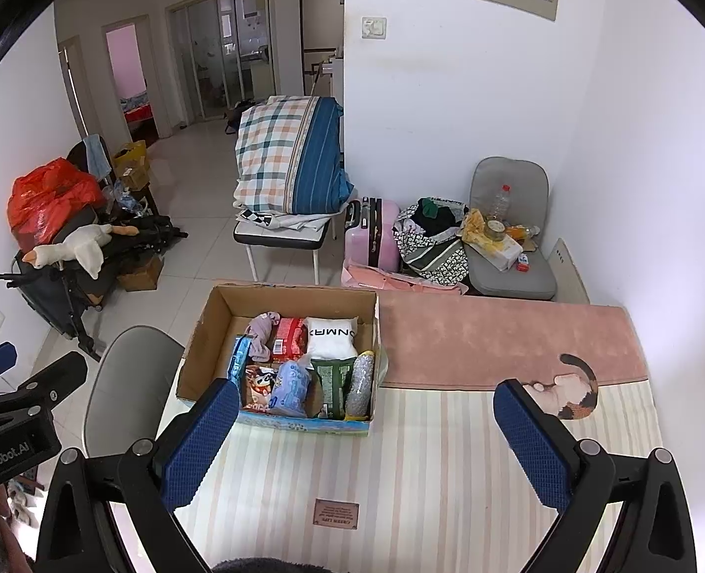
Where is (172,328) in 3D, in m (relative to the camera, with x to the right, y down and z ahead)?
(-0.970, 0.224, 1.445)

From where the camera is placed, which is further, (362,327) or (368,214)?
(368,214)

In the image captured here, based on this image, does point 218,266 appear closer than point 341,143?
No

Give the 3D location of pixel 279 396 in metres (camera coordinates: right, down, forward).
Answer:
(-0.125, 0.186, 0.487)

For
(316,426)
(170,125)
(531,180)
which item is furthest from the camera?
(170,125)

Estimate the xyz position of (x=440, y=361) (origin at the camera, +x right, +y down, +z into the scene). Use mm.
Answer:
(177, 153, 594)

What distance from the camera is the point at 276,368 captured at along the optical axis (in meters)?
0.584

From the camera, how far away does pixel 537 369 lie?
564 millimetres

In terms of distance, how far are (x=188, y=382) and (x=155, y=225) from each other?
64.35 inches

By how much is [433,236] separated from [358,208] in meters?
0.337

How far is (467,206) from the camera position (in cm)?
131.5

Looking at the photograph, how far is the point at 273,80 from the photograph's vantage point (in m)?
3.016

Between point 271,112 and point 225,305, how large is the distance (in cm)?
98.8

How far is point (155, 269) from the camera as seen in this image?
1645mm

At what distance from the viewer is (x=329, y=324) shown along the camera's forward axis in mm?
578

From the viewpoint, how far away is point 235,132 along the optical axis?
3043 mm

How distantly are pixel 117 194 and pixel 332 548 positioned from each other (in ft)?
7.188

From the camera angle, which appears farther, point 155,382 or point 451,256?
point 451,256

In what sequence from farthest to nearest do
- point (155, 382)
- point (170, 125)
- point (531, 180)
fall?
point (170, 125) > point (531, 180) > point (155, 382)

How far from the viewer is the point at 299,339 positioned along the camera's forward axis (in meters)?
0.591

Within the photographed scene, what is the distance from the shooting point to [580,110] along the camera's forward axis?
821mm

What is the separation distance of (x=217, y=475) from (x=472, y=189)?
1.319m

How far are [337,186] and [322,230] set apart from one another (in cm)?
19.5
